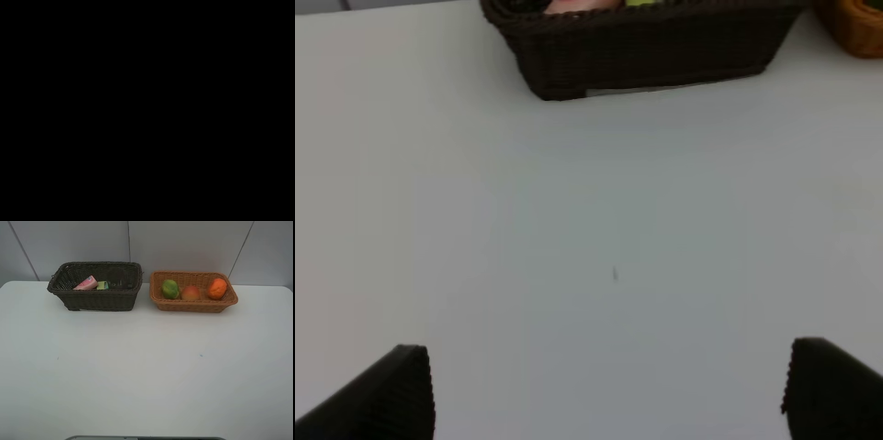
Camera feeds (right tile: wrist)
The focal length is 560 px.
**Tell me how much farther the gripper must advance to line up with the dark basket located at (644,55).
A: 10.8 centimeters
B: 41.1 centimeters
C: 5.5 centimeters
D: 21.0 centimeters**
B: 41.1 centimeters

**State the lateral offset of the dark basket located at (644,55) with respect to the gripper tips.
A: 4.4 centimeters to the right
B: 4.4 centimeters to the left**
A: 4.4 centimeters to the right

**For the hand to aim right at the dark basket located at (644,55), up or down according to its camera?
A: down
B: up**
B: up

